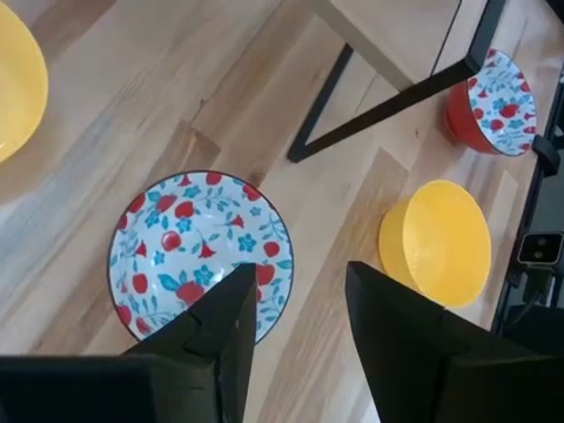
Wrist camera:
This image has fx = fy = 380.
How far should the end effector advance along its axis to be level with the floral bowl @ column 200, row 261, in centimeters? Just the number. 15.5
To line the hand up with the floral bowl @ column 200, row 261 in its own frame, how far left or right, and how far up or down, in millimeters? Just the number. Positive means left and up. +62, -72
